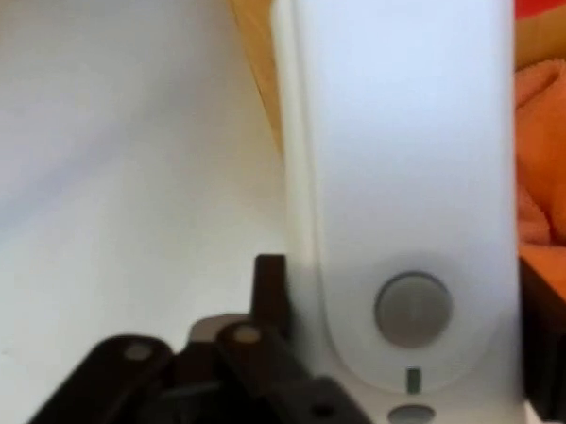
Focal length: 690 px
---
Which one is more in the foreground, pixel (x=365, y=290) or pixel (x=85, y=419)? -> pixel (x=85, y=419)
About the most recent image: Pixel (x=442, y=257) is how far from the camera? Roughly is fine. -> 14 cm
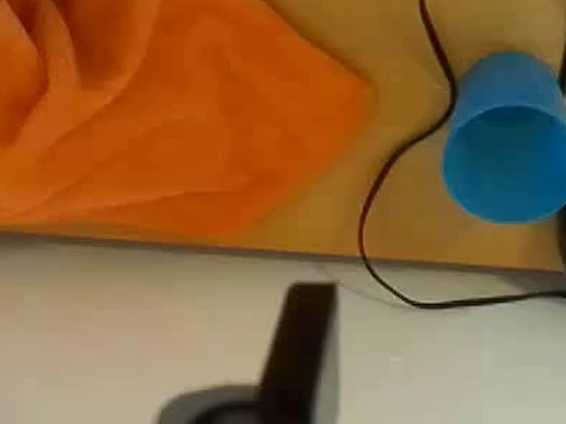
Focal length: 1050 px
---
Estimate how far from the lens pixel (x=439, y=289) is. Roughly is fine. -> 69 cm
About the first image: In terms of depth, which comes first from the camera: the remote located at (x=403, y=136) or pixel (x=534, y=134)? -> the remote located at (x=403, y=136)
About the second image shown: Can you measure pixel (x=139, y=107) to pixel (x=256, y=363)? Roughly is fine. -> 17 cm
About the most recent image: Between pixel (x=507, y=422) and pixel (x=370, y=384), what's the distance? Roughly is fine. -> 8 cm
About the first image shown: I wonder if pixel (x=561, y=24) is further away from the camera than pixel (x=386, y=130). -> yes
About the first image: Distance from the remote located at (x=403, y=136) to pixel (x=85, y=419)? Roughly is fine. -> 8 cm
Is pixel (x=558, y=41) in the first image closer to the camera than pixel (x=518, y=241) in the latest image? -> yes
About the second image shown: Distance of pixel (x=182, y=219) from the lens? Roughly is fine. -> 68 cm
